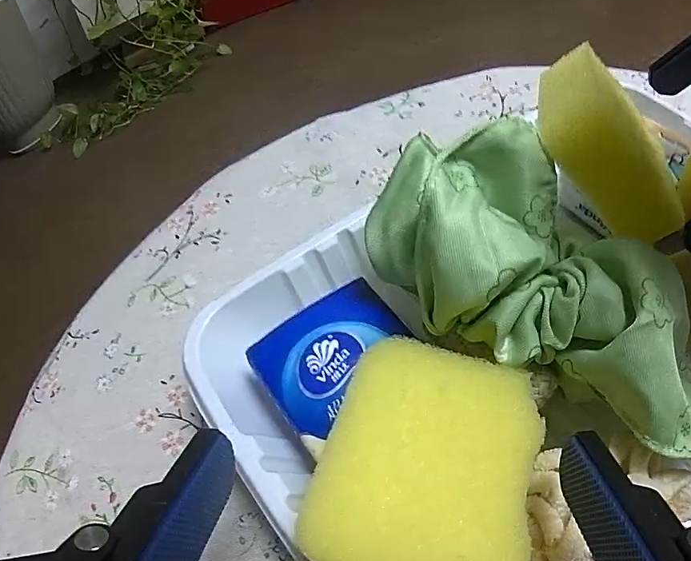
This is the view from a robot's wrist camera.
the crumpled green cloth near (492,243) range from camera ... 5.1 in
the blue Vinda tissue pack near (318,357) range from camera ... 6.4 in
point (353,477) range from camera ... 4.3 in
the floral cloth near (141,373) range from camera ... 8.0 in
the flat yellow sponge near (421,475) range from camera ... 4.3 in
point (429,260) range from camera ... 5.2 in
